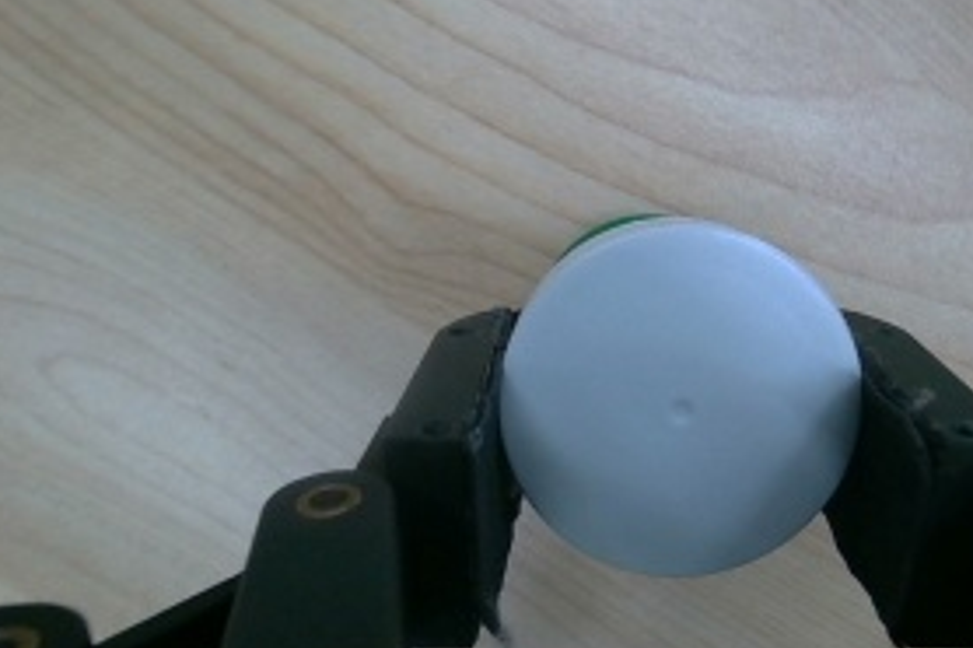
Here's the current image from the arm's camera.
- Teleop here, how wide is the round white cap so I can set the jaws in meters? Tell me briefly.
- 0.039 metres or so.
